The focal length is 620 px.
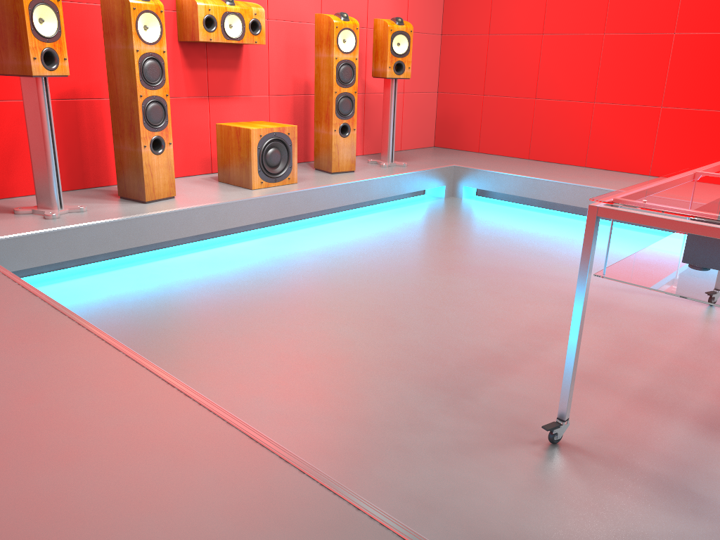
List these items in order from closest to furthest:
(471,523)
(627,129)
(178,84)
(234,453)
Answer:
1. (234,453)
2. (471,523)
3. (178,84)
4. (627,129)

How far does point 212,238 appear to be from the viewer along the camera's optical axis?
11.8 ft

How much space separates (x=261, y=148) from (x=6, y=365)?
2.36 m

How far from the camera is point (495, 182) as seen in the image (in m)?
4.67

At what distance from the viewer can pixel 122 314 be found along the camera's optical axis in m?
2.51

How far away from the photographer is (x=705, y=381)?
2.11m

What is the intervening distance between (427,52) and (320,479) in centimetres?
501

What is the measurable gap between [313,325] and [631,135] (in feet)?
11.1

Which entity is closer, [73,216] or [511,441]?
[511,441]

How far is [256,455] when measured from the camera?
1.23 meters

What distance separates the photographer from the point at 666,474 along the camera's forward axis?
162 centimetres

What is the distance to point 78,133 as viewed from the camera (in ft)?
11.5

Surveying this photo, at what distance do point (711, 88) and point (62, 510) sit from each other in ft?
15.2

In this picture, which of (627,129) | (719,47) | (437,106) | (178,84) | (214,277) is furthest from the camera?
(437,106)

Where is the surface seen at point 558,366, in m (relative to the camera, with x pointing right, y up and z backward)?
(0.70, -0.34, -2.18)

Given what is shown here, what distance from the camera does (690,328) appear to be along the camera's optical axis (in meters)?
2.55

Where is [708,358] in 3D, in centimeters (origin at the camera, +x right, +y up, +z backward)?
(127, -33, -228)

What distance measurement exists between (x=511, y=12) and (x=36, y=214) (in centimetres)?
399

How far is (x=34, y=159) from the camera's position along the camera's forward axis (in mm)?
2962

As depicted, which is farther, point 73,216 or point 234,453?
point 73,216

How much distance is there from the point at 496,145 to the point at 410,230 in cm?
199

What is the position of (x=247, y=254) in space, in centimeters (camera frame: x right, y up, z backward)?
(-60, 8, -333)

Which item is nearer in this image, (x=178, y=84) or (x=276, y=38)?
(x=178, y=84)
